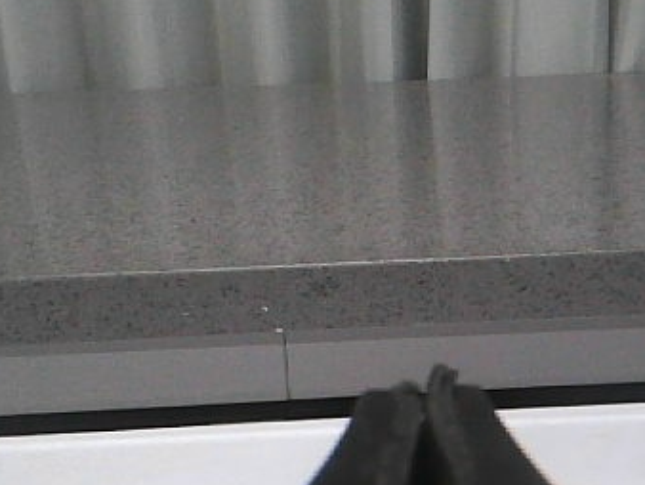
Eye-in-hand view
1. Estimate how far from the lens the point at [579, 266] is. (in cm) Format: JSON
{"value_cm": 50.3}
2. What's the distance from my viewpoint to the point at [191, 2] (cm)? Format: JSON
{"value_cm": 113.9}
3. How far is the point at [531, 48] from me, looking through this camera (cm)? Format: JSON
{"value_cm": 110.0}
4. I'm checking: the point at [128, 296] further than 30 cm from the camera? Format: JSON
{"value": true}
